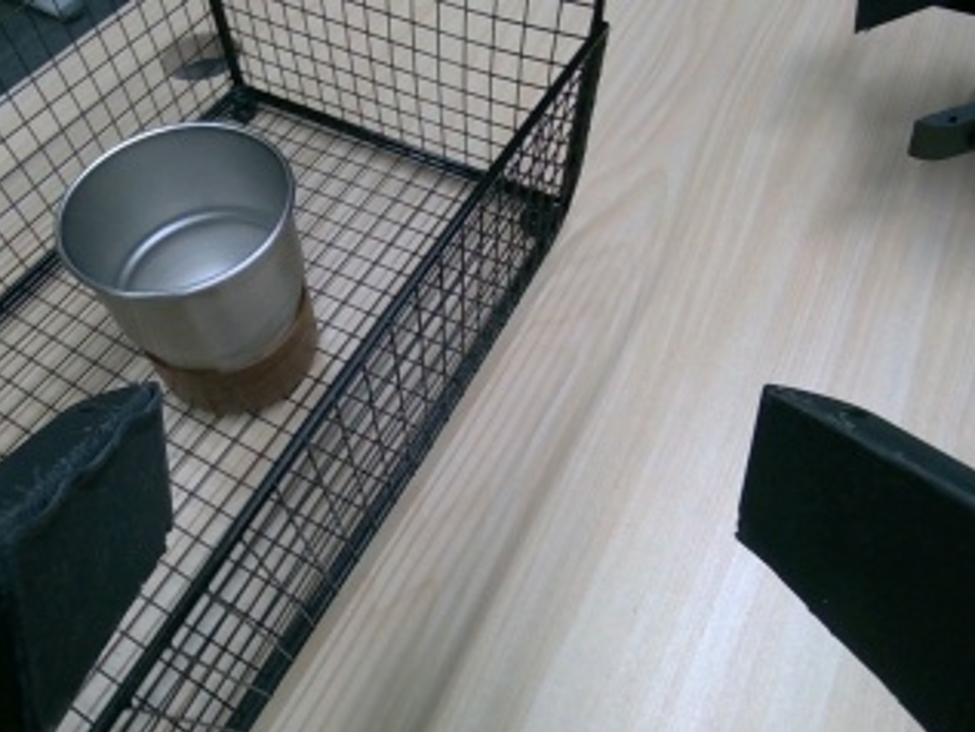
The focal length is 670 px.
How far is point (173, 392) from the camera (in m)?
0.269
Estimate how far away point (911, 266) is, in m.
0.302
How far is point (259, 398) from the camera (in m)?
0.267
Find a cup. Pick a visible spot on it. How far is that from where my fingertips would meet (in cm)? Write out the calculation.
Where the fingertips would meet: pixel (457, 407), depth ≈ 11.2 cm
Cup: pixel (176, 232), depth ≈ 26.8 cm
Forward = object depth - fingertip depth = 26.8 - 11.2 = 15.6 cm
Right of the fingertips ≈ -9.8 cm
Down from the fingertips ≈ -6.1 cm
Total distance = sqrt(forward^2 + right^2 + down^2) = sqrt(15.6^2 + (-9.8)^2 + (-6.1)^2) = 19.4 cm
